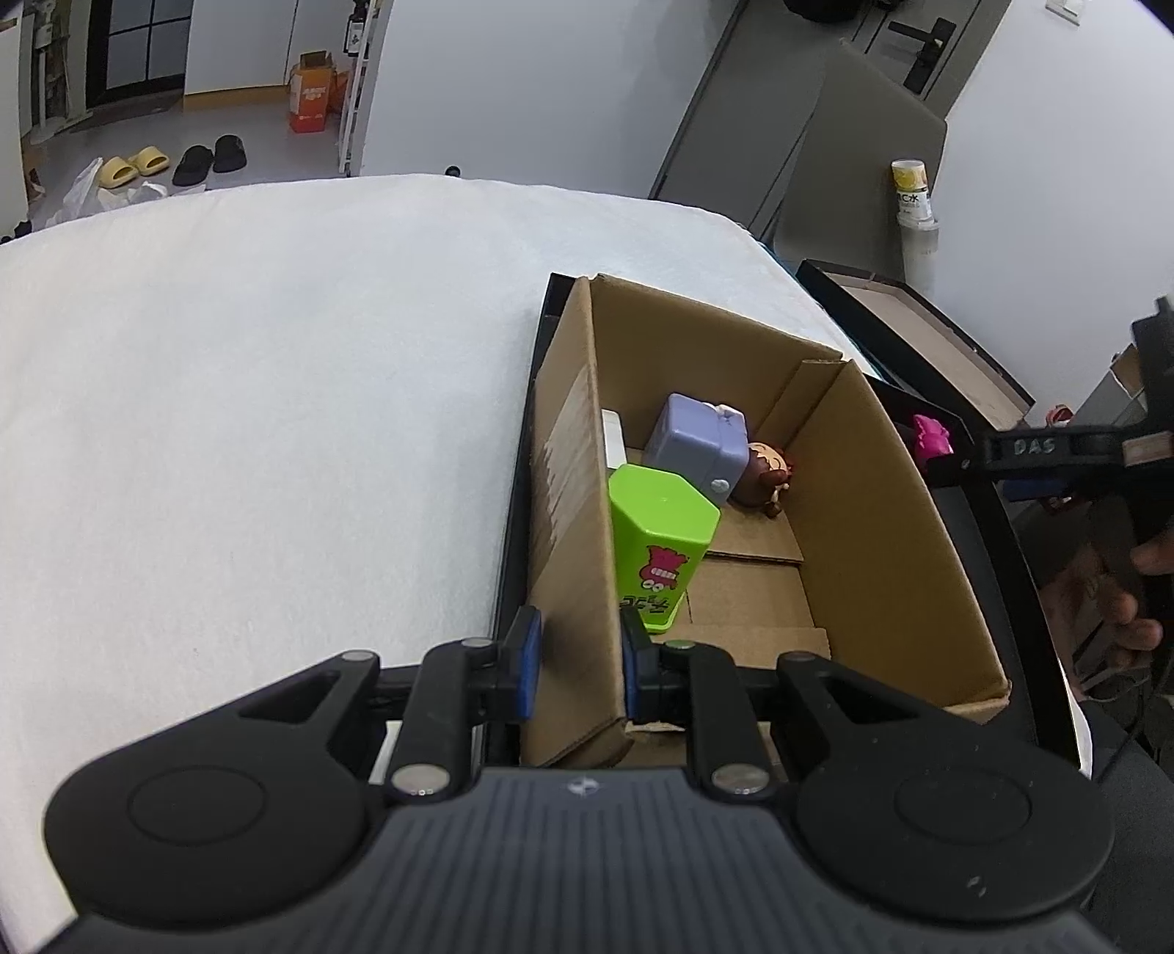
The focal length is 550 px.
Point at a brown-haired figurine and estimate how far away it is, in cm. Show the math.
Location: (768, 475)
Opposite edges: (754, 508), (775, 449)
Span in pixels = sqrt((775 - 754)^2 + (508 - 449)^2) = 63 px
Real span: about 3.4 cm
Distance = focal length * real span / span in pixels = 550 * 3.4 / 63 = 29.7 cm
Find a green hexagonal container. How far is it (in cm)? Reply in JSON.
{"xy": [662, 525], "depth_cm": 19.7}
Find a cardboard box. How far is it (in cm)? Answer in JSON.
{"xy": [862, 574], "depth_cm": 23.0}
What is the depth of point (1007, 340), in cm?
74.0
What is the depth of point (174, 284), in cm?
28.9
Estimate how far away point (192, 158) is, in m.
1.096
